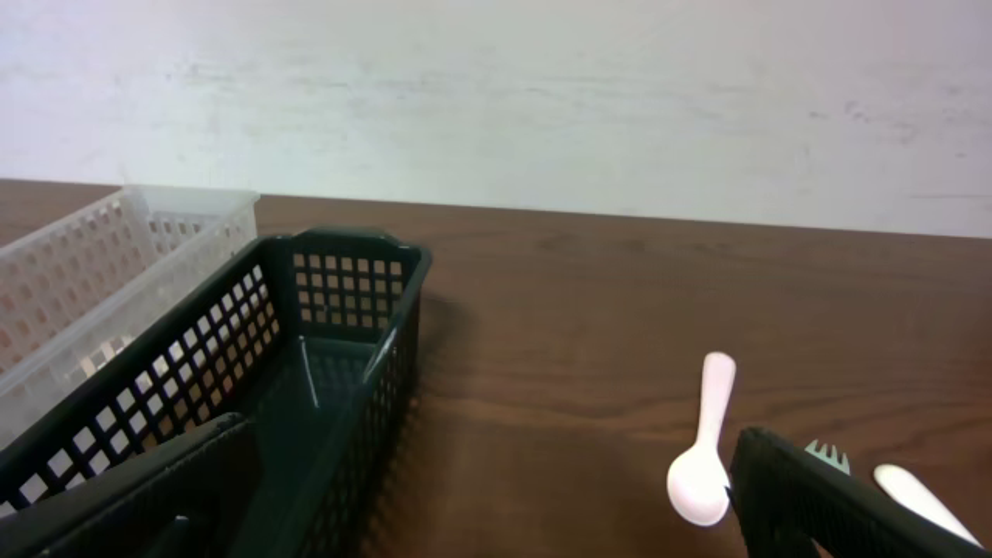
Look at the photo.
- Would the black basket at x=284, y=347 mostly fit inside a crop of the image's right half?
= no
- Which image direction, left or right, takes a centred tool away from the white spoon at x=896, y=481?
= left
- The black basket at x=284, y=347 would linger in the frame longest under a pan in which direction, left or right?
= left
